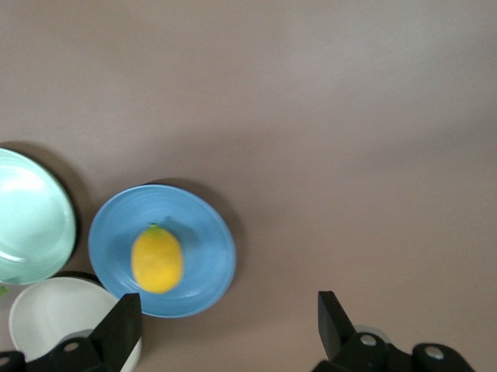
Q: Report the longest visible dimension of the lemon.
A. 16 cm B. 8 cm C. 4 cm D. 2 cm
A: B.
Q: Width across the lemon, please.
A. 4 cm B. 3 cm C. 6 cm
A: C.
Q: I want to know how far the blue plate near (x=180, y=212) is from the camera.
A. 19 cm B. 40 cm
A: B.
